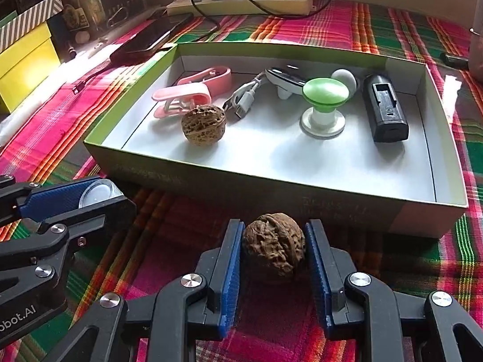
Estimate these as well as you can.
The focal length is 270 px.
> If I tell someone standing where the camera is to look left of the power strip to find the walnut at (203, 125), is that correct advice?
yes
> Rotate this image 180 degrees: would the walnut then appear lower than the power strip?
no
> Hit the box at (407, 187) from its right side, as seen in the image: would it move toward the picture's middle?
yes
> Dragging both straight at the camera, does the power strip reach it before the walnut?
no
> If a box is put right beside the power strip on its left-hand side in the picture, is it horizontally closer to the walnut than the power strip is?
yes
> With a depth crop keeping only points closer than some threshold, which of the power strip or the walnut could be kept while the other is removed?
the walnut
